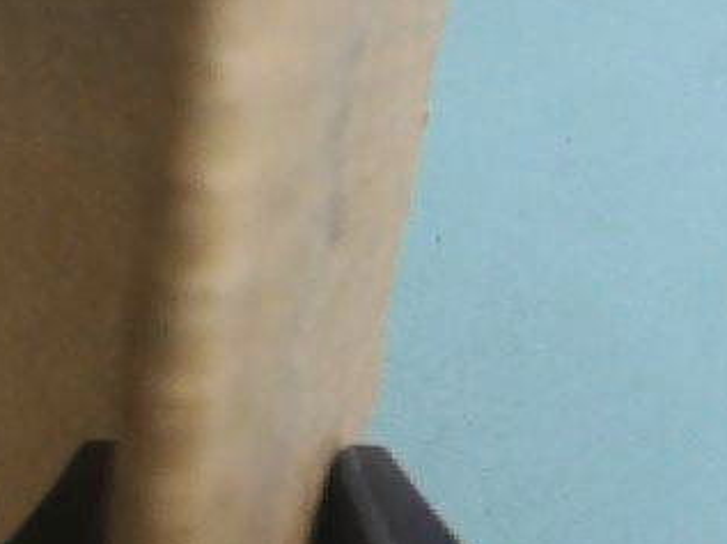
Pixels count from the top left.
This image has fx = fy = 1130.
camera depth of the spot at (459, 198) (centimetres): 54.8
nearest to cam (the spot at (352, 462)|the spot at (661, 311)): spot at (352, 462)
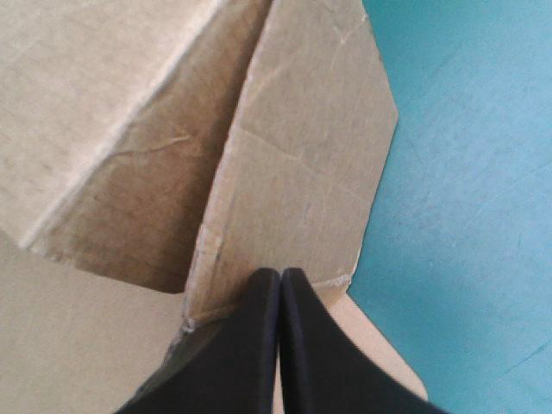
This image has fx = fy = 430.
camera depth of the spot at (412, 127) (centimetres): 26.0
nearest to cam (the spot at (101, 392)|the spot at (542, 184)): spot at (542, 184)
